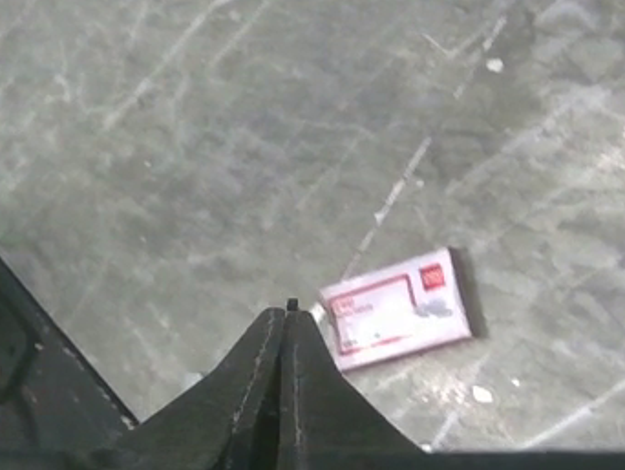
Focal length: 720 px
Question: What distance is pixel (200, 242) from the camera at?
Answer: ~393 millimetres

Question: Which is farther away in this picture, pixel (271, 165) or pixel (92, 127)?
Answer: pixel (92, 127)

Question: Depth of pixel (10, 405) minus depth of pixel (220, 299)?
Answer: ~73 millimetres

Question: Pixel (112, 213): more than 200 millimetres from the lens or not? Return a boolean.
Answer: true

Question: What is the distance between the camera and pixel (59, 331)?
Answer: ~444 millimetres

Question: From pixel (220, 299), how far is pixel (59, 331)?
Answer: ~128 millimetres

